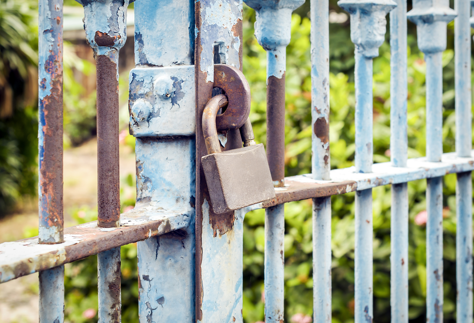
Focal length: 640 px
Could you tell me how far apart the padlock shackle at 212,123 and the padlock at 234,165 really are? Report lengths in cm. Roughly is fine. 3
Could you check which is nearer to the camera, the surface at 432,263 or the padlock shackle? padlock shackle
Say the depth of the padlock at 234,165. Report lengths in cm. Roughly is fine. 46
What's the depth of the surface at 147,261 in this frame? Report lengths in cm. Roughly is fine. 49
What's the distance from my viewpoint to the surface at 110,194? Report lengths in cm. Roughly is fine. 44
